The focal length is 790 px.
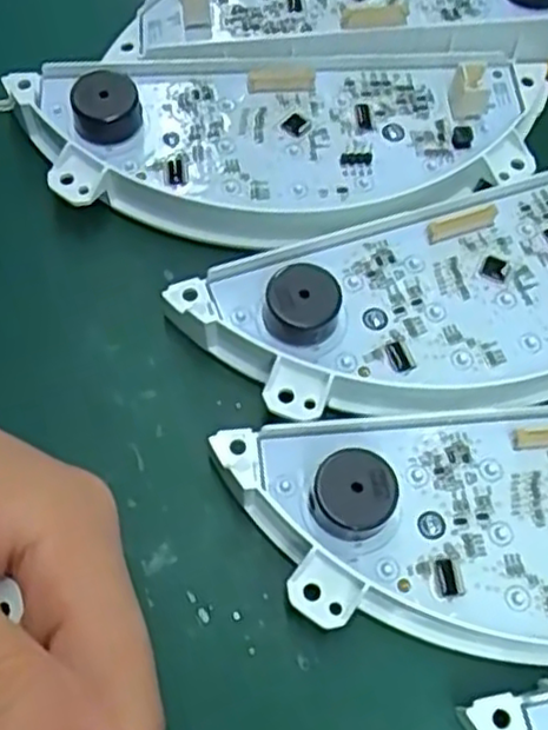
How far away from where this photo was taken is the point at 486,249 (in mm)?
246

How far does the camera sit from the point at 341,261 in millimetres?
239

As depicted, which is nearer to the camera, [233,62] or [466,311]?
[466,311]

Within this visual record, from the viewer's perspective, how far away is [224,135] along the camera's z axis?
10.08 inches

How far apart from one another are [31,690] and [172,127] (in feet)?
0.613

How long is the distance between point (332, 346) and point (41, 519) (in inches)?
4.32

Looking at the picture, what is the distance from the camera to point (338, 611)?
0.651 ft

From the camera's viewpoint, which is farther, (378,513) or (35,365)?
(35,365)

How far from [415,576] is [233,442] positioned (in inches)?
2.28

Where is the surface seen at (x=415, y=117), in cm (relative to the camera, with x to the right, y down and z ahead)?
(4.7, -8.3, 26.6)

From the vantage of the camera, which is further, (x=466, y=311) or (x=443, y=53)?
(x=443, y=53)

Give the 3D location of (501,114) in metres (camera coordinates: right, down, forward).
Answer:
(0.077, -0.085, 0.271)

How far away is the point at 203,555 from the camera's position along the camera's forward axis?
216 millimetres

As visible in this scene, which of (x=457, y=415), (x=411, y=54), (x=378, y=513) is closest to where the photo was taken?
(x=378, y=513)

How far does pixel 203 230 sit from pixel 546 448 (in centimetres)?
12.0

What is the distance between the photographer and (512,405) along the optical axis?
22.4cm

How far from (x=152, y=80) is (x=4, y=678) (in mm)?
202

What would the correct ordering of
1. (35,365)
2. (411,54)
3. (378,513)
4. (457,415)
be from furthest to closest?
(411,54), (35,365), (457,415), (378,513)

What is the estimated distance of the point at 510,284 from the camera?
0.788ft

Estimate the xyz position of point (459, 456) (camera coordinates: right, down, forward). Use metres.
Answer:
(0.050, 0.025, 0.217)

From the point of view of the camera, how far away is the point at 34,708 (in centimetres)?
11.7

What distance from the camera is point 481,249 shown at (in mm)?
246

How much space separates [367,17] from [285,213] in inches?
3.34
